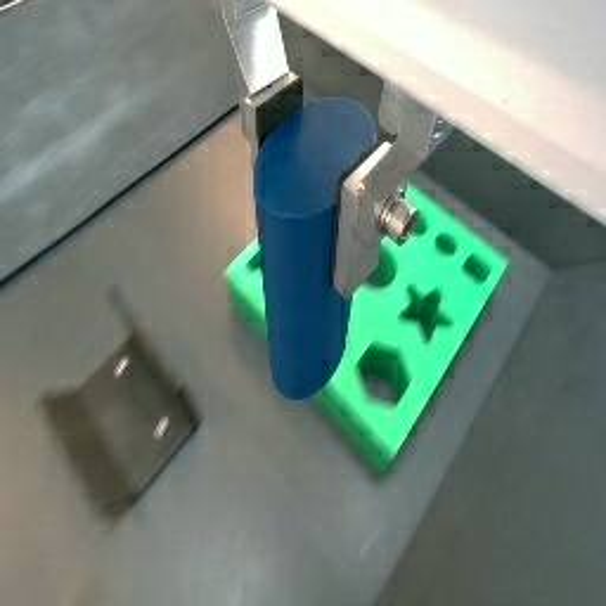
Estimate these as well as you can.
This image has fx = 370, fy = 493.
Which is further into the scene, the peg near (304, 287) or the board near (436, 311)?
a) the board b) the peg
a
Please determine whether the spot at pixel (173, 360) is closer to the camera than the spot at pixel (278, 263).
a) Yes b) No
b
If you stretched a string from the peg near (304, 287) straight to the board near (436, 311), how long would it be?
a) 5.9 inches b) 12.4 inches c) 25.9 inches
b
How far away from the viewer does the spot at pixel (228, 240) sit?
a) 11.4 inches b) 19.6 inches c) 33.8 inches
b
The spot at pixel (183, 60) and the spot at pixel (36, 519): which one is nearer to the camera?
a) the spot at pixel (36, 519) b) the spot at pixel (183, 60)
a
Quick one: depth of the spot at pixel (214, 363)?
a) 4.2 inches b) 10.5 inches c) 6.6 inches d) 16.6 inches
d
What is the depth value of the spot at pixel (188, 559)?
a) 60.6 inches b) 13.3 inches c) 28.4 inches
b
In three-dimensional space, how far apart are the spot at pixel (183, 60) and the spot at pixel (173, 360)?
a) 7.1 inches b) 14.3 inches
b
